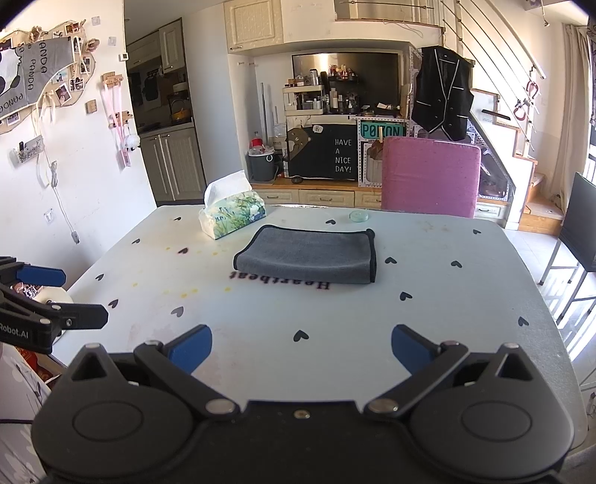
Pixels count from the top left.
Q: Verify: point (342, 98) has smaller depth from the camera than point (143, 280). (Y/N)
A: N
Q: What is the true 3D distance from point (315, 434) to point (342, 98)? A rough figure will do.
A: 8 feet
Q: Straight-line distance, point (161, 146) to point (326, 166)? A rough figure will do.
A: 6 feet
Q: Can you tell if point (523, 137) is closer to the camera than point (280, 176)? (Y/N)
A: Y
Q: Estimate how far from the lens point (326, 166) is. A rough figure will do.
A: 8 feet
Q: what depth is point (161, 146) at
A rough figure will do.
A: 8 feet
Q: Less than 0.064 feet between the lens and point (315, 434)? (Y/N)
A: N
